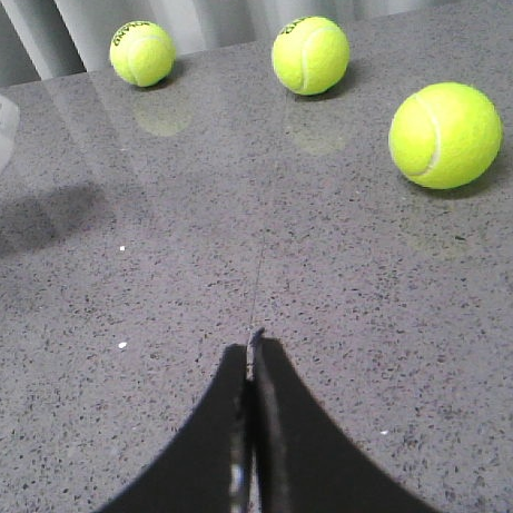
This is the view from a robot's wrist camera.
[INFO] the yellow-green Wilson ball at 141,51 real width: 6.8 centimeters
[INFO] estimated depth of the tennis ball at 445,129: 32.7 centimeters
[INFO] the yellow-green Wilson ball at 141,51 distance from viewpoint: 56.2 centimeters
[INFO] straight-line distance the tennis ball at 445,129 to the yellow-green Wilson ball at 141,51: 34.7 centimeters
